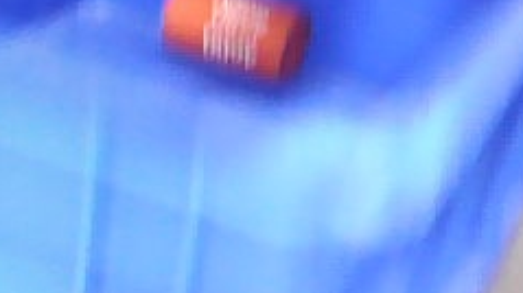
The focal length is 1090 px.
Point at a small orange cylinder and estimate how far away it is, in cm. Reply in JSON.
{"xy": [219, 22], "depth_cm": 61.7}
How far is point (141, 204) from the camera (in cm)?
24.7
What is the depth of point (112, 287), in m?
0.263
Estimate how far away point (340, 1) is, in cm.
61.9
